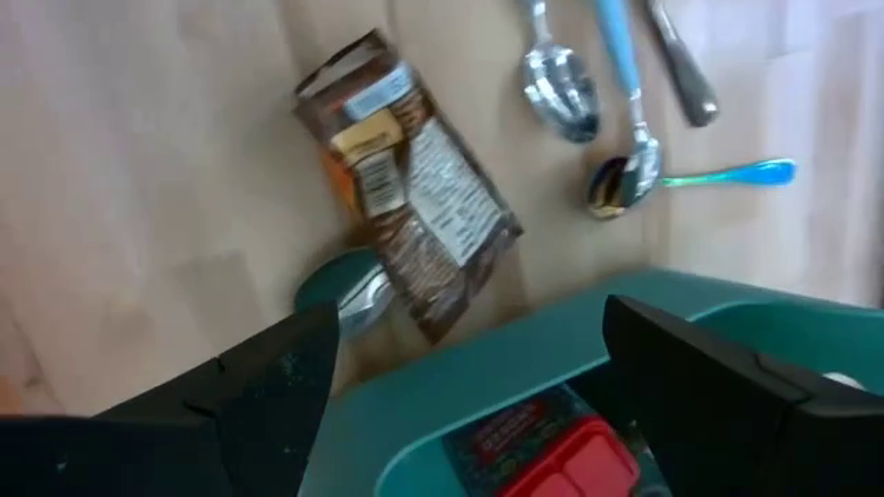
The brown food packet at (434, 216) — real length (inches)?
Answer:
Roughly 4.7 in
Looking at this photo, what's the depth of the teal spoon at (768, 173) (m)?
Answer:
Roughly 0.282 m
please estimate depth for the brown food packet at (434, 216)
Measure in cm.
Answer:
Roughly 20.3 cm
